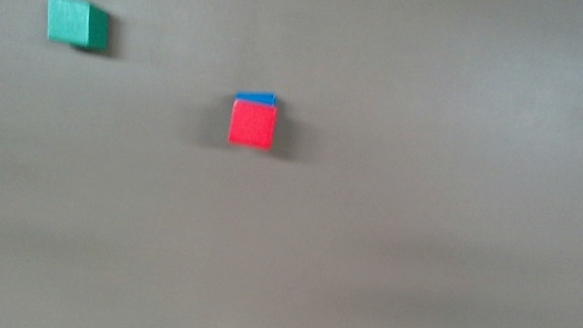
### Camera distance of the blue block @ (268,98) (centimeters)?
The camera is 54cm from the blue block @ (268,98).

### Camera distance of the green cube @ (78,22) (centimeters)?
The camera is 51cm from the green cube @ (78,22).

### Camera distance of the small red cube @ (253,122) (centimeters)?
The camera is 51cm from the small red cube @ (253,122).

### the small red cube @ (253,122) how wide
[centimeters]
5cm or so.

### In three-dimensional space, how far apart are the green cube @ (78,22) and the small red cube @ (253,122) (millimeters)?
Around 240mm.

